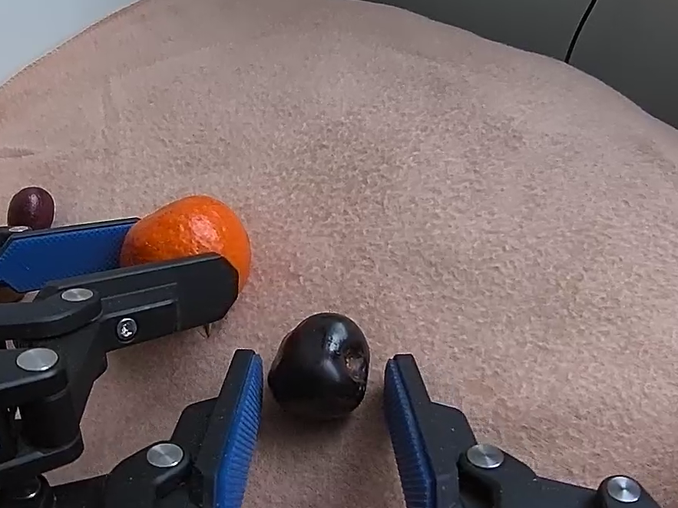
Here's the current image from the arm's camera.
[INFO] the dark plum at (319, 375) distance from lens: 108 millimeters
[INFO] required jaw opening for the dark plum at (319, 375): 24 millimeters
